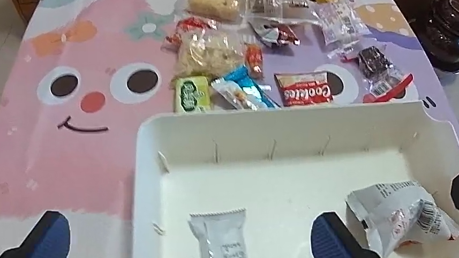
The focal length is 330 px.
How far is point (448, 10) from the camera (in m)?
1.013
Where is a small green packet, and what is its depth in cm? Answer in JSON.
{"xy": [189, 94], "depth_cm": 38.7}
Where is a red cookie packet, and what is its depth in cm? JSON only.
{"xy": [304, 88], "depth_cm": 38.5}
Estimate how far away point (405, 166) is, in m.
0.331
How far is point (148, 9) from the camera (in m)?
0.506
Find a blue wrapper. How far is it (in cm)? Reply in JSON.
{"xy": [245, 88], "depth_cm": 37.6}
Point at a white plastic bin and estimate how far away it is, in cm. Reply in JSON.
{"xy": [295, 133], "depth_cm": 31.4}
